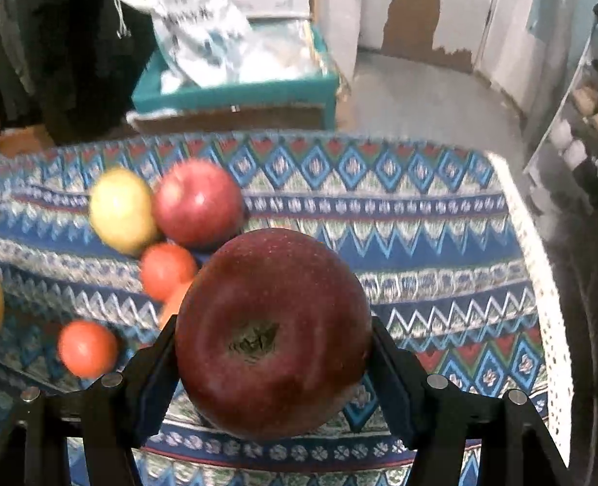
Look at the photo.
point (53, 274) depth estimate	0.220 m
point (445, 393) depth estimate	0.070 m
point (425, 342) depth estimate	0.210 m
